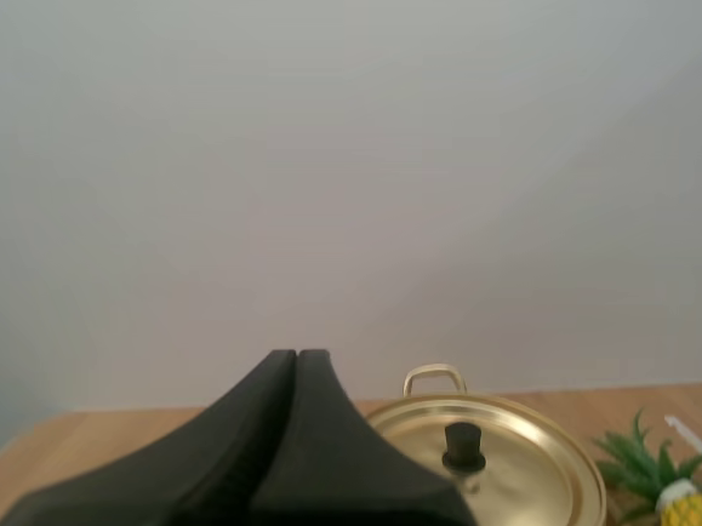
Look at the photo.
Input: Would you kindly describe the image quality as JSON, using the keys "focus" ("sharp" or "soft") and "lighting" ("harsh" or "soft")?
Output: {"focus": "soft", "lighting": "soft"}
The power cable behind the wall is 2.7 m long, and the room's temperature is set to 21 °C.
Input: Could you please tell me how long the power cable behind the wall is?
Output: The power cable behind the wall is 2.7 m long.
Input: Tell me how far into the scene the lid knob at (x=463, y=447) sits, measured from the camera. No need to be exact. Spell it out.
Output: thirty centimetres
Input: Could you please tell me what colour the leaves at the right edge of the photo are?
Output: The leaves are green.
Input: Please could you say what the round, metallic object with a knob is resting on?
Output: The wooden surface
